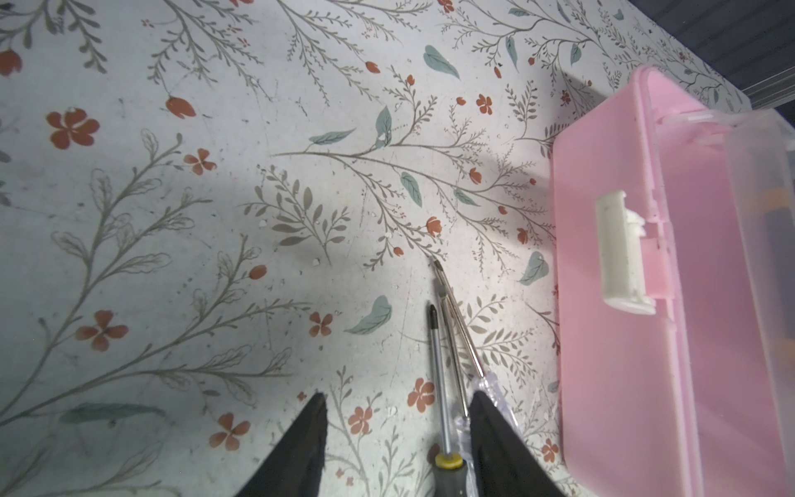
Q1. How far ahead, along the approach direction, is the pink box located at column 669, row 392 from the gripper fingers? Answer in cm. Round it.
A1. 3 centimetres

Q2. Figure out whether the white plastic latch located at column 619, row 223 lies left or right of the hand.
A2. right

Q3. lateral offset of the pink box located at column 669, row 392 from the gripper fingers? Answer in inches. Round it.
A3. 5 inches right

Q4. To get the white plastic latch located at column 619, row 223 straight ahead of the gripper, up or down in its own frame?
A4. up

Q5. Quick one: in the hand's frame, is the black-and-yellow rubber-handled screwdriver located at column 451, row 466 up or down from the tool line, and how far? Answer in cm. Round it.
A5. 7 centimetres down

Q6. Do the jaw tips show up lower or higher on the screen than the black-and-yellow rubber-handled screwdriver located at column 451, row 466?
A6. higher

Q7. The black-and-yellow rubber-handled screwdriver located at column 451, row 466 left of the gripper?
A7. no

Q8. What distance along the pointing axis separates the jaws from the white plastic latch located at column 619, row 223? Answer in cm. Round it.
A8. 6 centimetres

